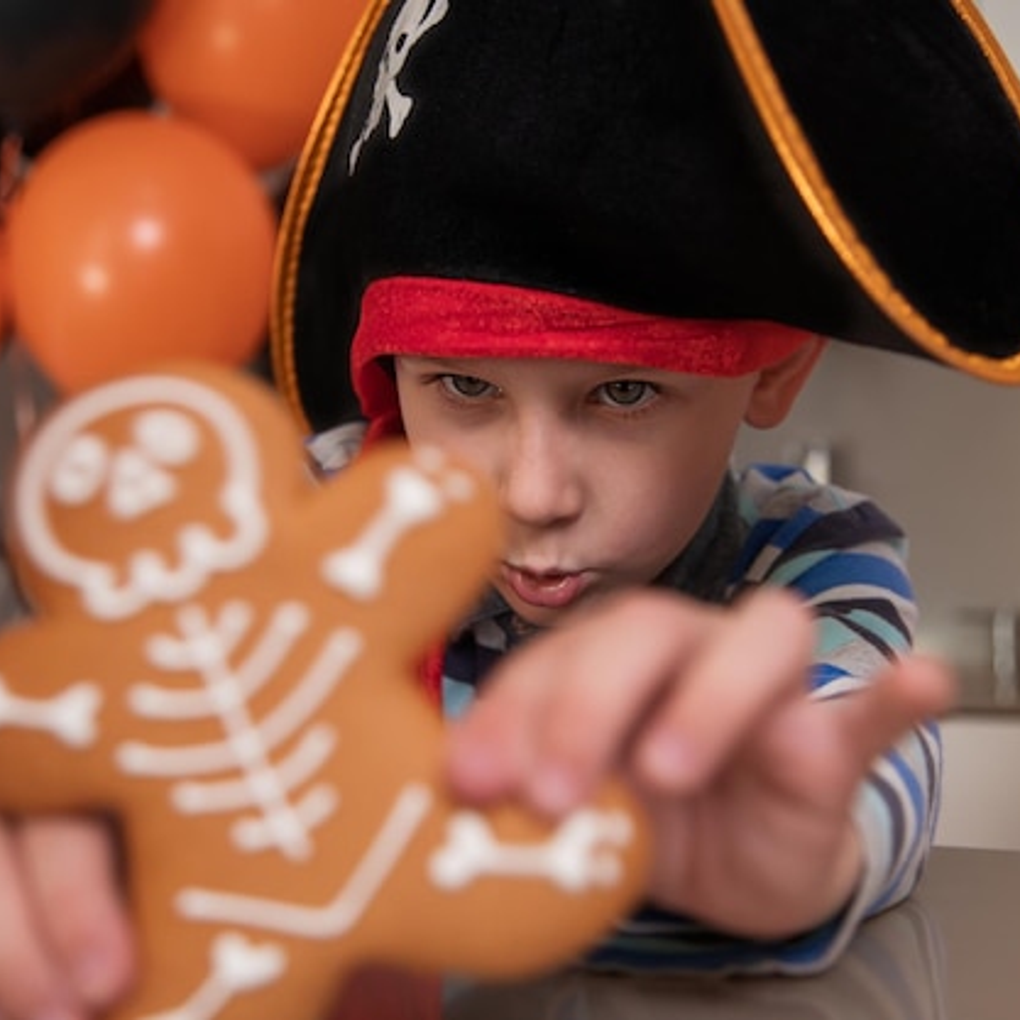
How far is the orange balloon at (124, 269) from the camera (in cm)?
157.8
